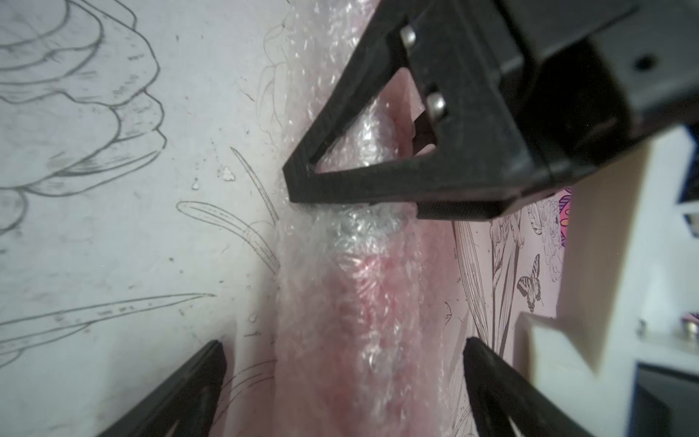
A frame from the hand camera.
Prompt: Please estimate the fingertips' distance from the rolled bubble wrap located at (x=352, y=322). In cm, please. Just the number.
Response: 1.4

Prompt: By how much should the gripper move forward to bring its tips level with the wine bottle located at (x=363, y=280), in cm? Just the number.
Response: 1.0

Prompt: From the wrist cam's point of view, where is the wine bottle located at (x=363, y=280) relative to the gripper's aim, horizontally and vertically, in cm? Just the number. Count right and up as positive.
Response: 0.7, 2.6

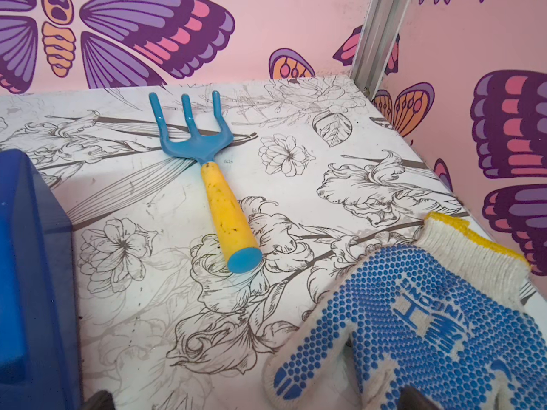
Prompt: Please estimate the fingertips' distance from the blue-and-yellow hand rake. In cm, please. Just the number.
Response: 16.5

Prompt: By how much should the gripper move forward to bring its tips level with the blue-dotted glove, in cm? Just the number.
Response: 6.8

